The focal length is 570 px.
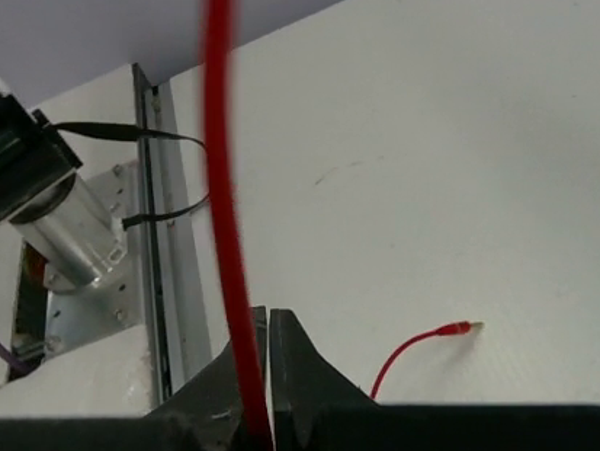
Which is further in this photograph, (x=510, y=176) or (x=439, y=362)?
(x=510, y=176)

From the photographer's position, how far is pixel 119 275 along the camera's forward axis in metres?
0.460

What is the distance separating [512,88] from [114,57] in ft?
1.501

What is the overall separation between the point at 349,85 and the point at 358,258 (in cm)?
20.5

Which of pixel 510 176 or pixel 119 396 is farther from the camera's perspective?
pixel 510 176

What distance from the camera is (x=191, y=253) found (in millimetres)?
469

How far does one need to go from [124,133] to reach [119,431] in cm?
46.7

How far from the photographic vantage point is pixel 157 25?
666 millimetres

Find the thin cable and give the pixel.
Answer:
(220, 168)

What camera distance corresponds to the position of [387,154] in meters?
0.472

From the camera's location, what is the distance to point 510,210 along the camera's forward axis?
0.401 meters

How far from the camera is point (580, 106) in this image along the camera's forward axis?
441 mm

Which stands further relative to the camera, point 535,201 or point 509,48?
point 509,48

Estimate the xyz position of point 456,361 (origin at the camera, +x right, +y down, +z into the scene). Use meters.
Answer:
(0.093, 0.081, 0.343)

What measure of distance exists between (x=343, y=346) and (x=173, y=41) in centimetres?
47.0

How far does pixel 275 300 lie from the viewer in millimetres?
412

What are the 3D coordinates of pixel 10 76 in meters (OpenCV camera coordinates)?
(-0.348, -0.179, 0.669)

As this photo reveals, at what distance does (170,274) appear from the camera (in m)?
0.463
